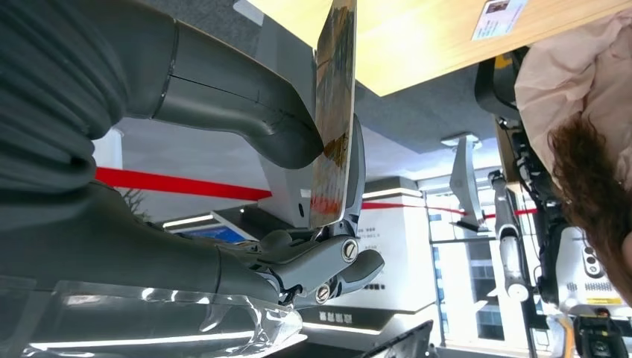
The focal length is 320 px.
Estimate the camera's range to pixel (412, 305). In cm, please. Return JSON.

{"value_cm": 525}

In this picture, how far from the camera is pixel (563, 270)? In cm, please. Return JSON.

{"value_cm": 147}

Who's closer to the camera, pixel (405, 59) or pixel (367, 110)? Return JSON.

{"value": "pixel (405, 59)"}

Between pixel (563, 270) and pixel (405, 59), what's the distance? In cm, please. Return JSON.

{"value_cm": 149}

Is pixel (531, 121) less than 140 centimeters away from where the picture was taken? Return JSON.

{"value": true}

Is pixel (481, 95) more distant from the camera than 200 centimeters? Return JSON.

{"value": false}

I want to know how far pixel (366, 106) is from the camera. In cm, please. Return JSON.

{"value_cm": 271}

Say how far pixel (481, 95) is from pixel (367, 110). In cm, please. Return JSON.

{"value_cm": 191}

